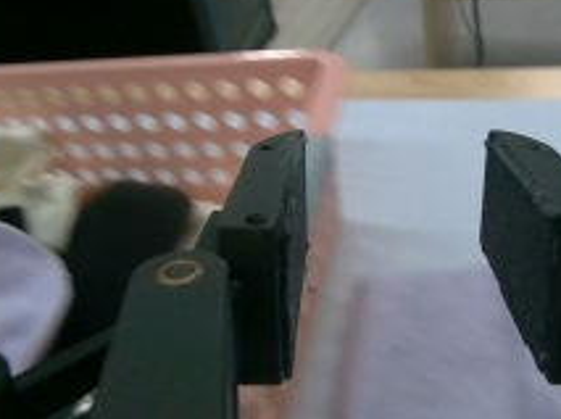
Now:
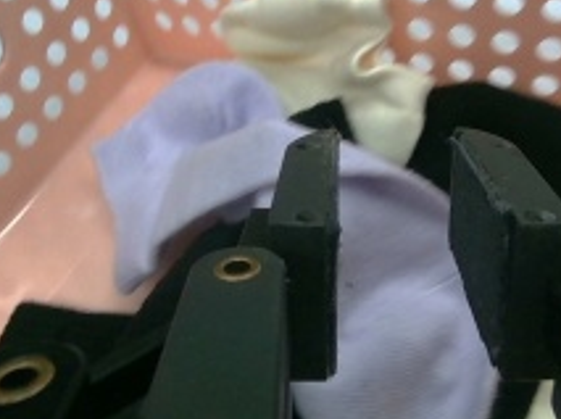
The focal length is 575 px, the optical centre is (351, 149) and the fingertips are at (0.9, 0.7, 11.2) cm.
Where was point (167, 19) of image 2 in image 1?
out of view
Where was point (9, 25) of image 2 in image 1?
out of view
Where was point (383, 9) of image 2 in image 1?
[45, 139]
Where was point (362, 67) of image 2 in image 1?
[30, 179]
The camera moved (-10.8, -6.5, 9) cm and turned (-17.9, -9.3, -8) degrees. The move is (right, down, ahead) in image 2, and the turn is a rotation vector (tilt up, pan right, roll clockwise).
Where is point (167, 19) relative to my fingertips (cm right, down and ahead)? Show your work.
Match in image 1: out of view, so can't triangulate
Estimated depth ≈ 24.7 cm
Right of the camera = (x - centre x) × depth / focal length = (167 - 351) × 24.7 / 575 = -7.9 cm
Down from the camera = (y - centre y) × depth / focal length = (19 - 149) × 24.7 / 575 = -5.6 cm
Offset = (right, down, depth) - fingertips = (-7.9, -5.6, 24.7) - (0.9, 0.7, 11.2) = (-8.8, -6.3, 13.5) cm
Between the fingers? no
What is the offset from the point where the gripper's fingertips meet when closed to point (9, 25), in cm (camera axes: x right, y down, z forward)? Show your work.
Match in image 1: out of view, so can't triangulate
Estimated depth ≈ 20.3 cm
Right of the camera = (x - centre x) × depth / focal length = (9 - 351) × 20.3 / 575 = -12.1 cm
Down from the camera = (y - centre y) × depth / focal length = (25 - 149) × 20.3 / 575 = -4.4 cm
Offset = (right, down, depth) - fingertips = (-12.1, -4.4, 20.3) - (0.9, 0.7, 11.2) = (-13.0, -5.1, 9.1) cm
Between the fingers? no
